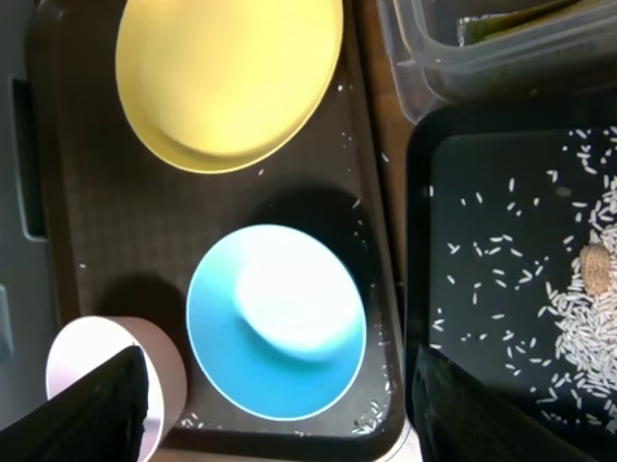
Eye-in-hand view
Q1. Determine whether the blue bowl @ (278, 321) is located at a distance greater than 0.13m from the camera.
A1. Yep.

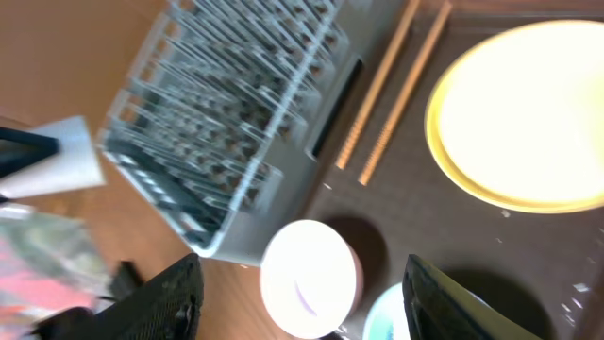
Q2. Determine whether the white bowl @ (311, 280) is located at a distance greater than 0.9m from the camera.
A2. Nope.

